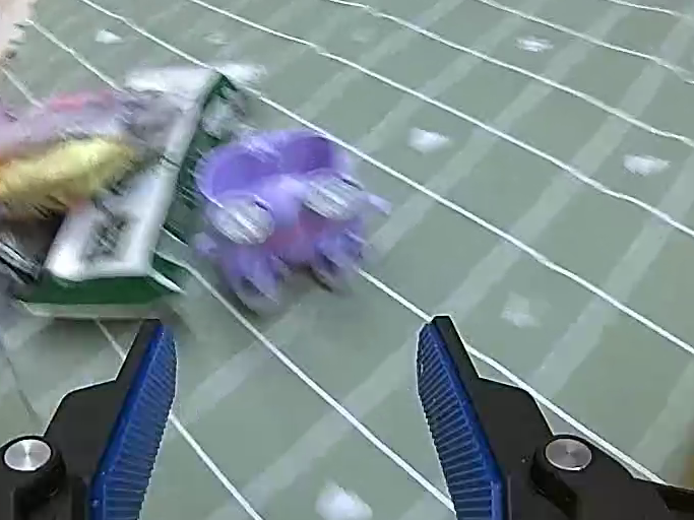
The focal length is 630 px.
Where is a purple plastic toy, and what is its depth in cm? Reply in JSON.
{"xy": [285, 208], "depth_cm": 23.9}
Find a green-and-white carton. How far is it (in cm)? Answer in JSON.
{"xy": [132, 239], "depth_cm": 26.9}
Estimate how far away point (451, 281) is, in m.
0.249
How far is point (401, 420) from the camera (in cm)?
21.4
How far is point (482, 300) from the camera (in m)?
0.240
